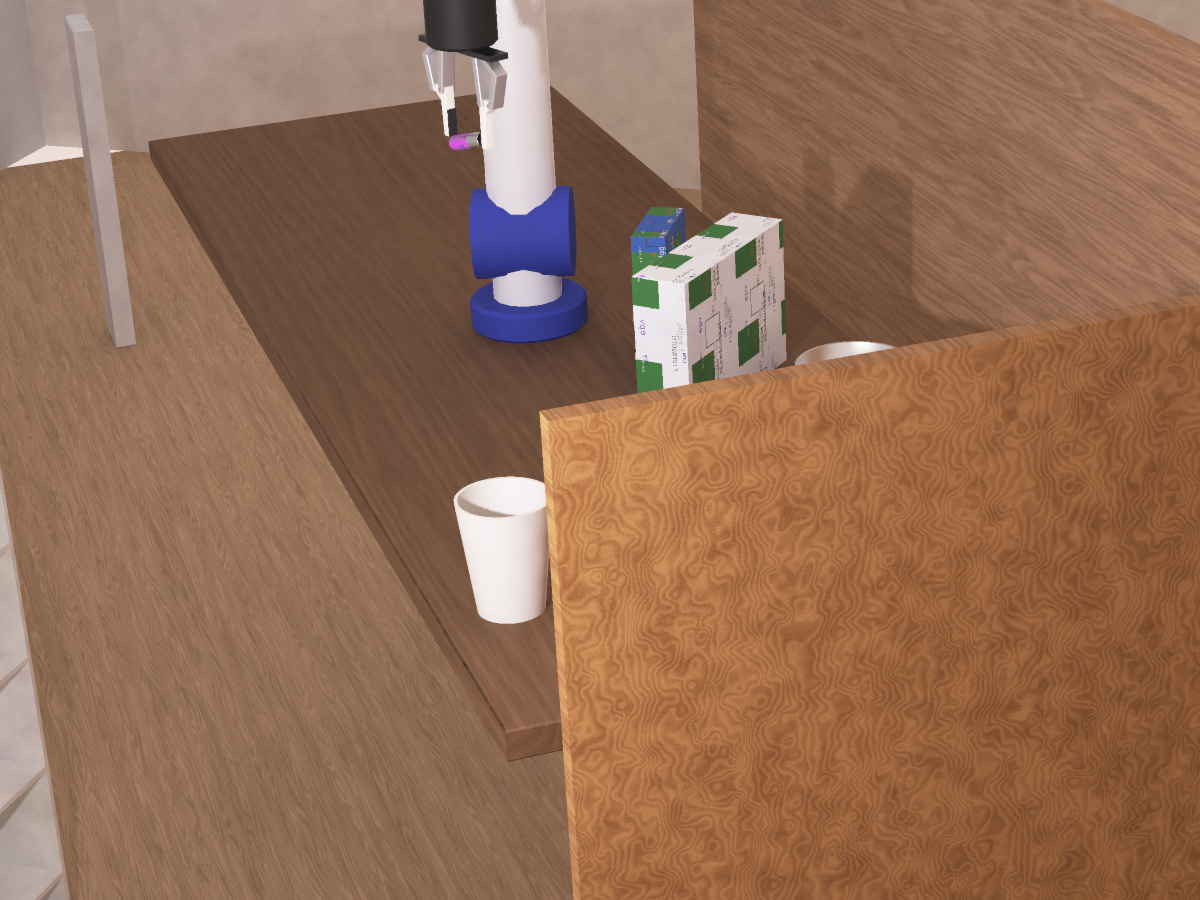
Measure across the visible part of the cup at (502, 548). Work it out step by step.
Real size ≈ 13.1 cm
Edge pixels: (498, 477), (508, 623)
Size in the image = sqrt((508 - 498)^2 + (623 - 477)^2) = 146 px
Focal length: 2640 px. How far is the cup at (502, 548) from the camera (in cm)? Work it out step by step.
Depth = focal length * real size / size in the image = 2640 * 13.1 / 146 = 236.9 cm
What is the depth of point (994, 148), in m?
3.03
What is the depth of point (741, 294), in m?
2.75
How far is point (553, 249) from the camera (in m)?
2.92
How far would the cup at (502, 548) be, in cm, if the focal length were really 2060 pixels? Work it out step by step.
Depth = focal length * real size / size in the image = 2060 * 13.1 / 146 = 184.8 cm
